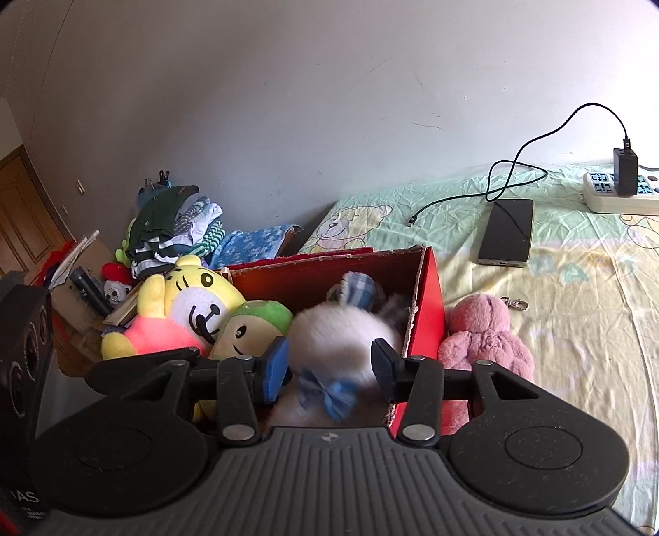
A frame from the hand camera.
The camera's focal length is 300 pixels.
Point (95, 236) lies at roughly 39.7 inches from the camera.
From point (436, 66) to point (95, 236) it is 52.3 inches.
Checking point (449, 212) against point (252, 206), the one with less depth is point (449, 212).
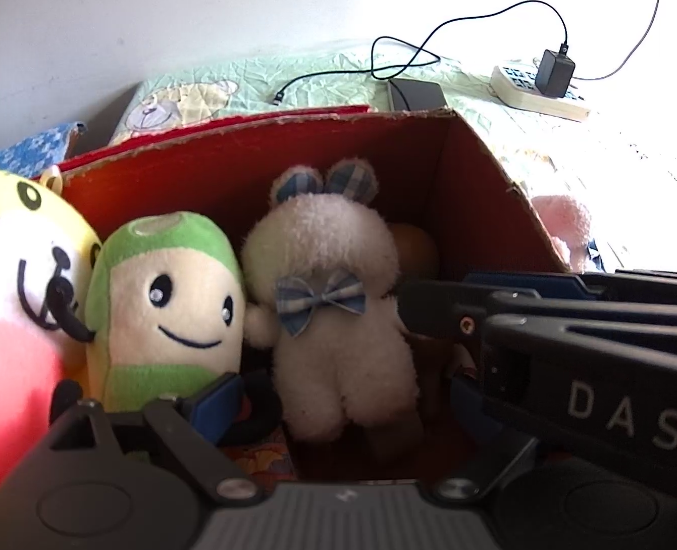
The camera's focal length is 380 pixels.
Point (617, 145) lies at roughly 18.0 inches from the camera.
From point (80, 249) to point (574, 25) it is 33.5 inches.
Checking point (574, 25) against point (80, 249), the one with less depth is point (80, 249).
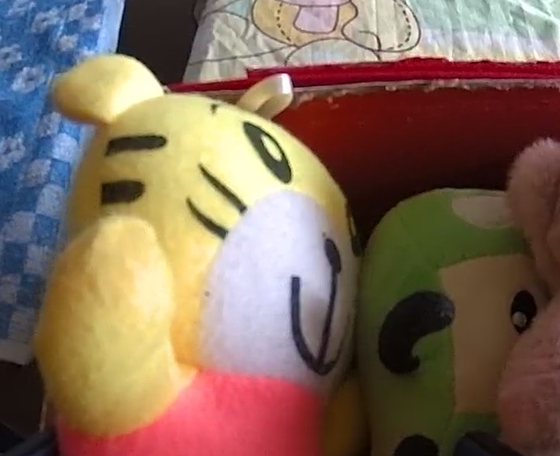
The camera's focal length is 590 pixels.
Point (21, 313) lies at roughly 12.8 inches from the camera.
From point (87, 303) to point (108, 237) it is 0.5 inches.
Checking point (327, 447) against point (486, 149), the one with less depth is point (327, 447).
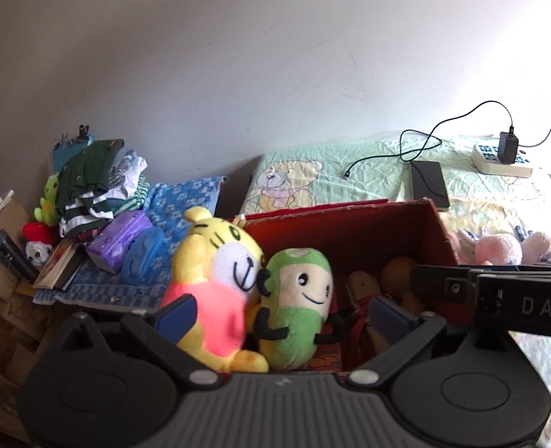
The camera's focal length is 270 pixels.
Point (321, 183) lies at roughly 22.8 inches from the camera.
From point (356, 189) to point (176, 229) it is 15.9 inches.
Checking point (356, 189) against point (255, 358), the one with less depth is point (255, 358).
